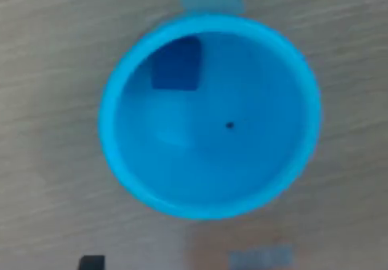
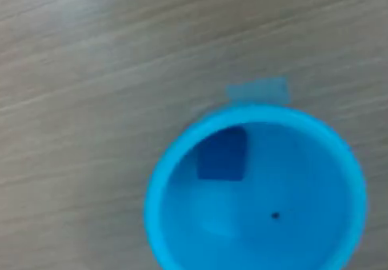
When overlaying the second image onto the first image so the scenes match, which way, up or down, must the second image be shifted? up
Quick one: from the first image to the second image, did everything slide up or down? down
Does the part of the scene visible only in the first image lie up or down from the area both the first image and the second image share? down
